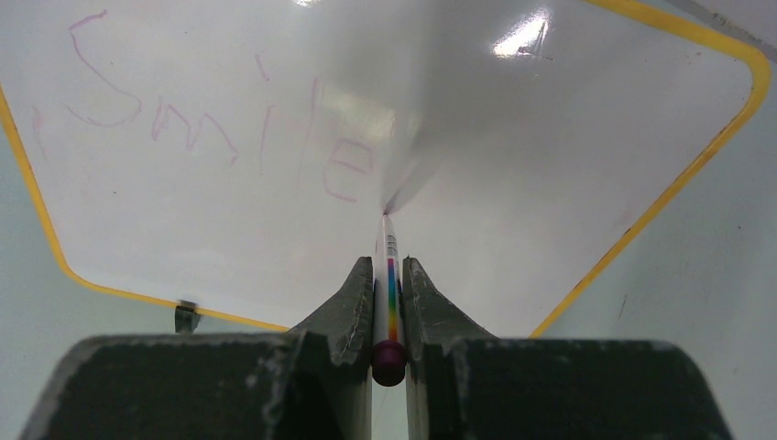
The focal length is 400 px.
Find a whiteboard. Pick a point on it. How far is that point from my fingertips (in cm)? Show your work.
Where the fingertips would meet: pixel (390, 267), depth ~ 14.9 cm
Whiteboard: pixel (217, 118), depth ~ 19.6 cm
Forward = object depth - fingertip depth = 19.6 - 14.9 = 4.7 cm
Right of the fingertips ~ -8.7 cm
Down from the fingertips ~ -6.9 cm
Distance = sqrt(forward**2 + right**2 + down**2) = sqrt(4.7**2 + (-8.7)**2 + (-6.9)**2) = 12.1 cm
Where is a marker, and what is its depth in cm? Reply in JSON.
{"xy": [389, 353], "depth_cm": 8.8}
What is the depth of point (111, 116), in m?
0.199
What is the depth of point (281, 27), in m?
0.167
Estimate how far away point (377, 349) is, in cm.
9.0
